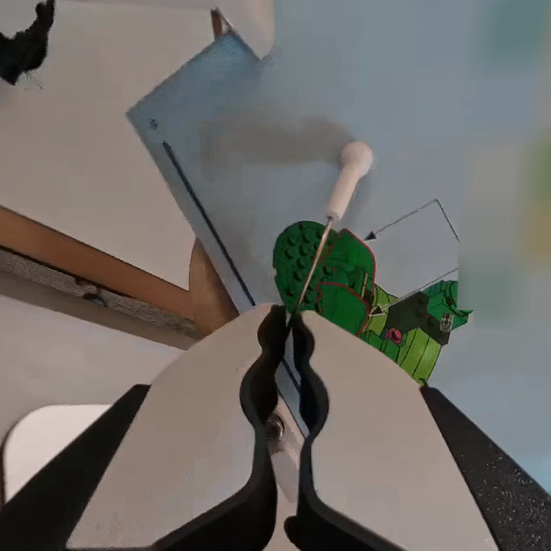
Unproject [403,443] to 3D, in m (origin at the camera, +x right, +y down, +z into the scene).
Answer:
(0.024, 0.031, 0.076)

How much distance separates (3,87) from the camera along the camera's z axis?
0.909 feet

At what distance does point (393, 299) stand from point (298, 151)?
5.6 centimetres

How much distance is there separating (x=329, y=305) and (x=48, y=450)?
0.193 m

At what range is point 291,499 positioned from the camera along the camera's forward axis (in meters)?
0.388

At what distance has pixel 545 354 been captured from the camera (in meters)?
0.134

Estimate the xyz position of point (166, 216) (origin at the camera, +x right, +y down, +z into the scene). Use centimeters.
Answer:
(-8.2, -4.1, 34.9)

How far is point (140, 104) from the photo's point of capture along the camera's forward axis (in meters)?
0.154

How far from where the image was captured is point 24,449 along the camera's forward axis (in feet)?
0.747

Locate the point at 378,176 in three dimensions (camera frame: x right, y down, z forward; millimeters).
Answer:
(32, -29, 143)

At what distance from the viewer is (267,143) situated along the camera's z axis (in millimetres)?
149

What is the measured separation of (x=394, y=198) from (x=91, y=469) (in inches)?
4.48

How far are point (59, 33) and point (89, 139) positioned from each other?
0.084m

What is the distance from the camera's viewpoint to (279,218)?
0.490 ft

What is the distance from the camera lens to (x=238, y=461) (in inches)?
2.85

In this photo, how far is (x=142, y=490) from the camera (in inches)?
2.65
